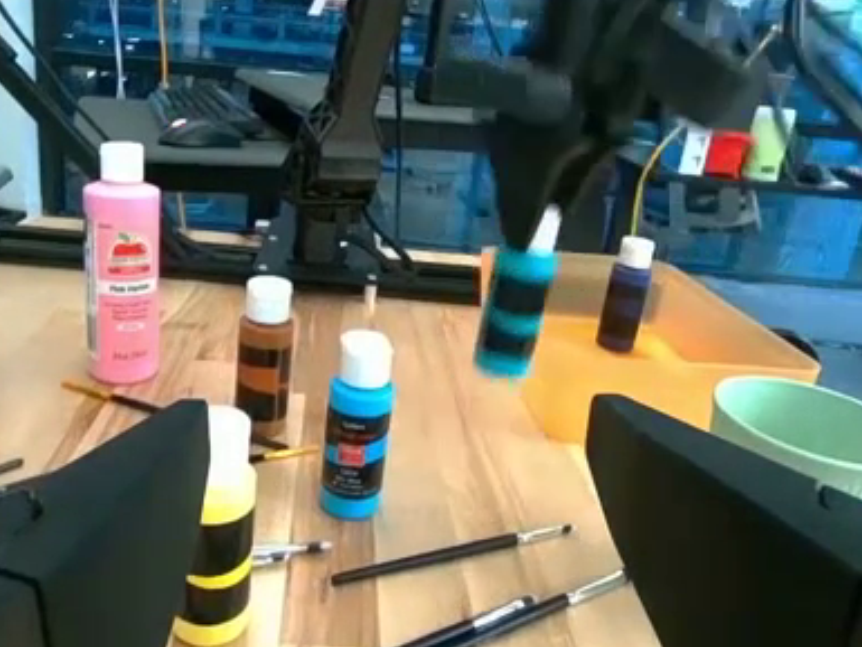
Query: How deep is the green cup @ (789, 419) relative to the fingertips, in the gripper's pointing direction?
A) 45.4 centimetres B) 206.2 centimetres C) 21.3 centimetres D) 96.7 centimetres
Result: C)
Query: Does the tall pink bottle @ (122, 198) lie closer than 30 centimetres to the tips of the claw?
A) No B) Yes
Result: A)
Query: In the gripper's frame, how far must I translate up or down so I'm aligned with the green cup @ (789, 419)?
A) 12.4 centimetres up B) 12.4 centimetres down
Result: B)
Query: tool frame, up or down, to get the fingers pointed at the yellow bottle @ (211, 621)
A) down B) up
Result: A)
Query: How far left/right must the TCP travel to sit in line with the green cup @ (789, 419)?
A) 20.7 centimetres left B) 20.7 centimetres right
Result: B)
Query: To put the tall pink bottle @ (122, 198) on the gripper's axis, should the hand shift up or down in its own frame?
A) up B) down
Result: B)
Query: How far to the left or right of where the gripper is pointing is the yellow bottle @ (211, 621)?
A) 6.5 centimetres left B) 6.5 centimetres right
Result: A)
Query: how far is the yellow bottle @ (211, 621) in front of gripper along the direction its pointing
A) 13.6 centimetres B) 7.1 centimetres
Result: A)
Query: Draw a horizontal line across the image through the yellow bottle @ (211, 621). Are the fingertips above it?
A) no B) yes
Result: B)
